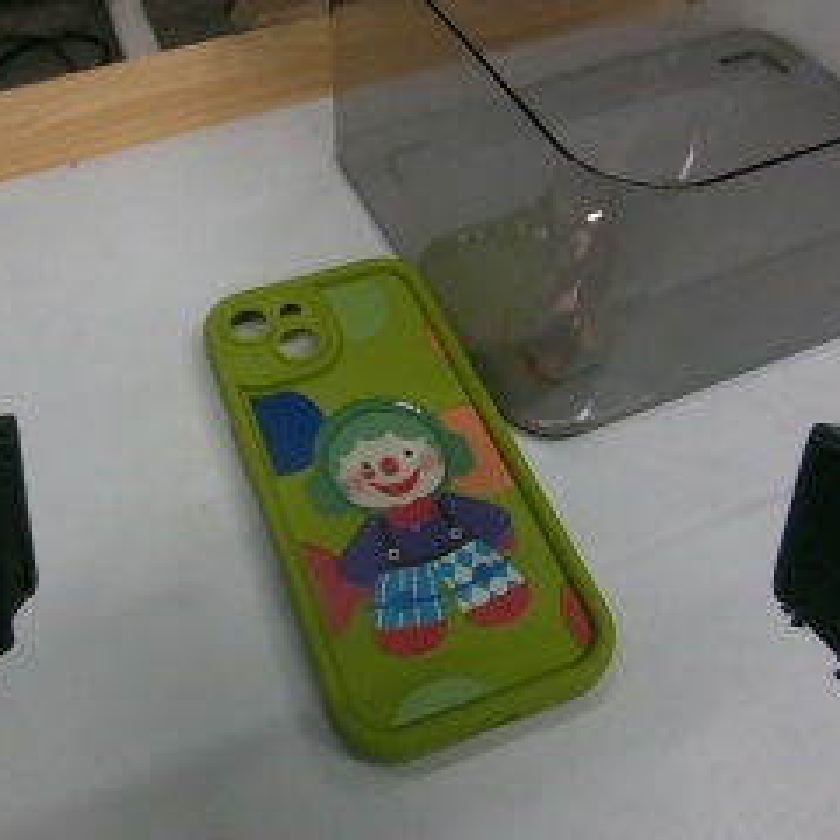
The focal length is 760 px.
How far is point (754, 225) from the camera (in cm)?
17.3
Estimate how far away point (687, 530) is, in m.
0.217
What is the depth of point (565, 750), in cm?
18.5
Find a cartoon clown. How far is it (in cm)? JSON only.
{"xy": [428, 551], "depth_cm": 20.4}
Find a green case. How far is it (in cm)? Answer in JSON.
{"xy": [453, 617], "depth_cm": 19.4}
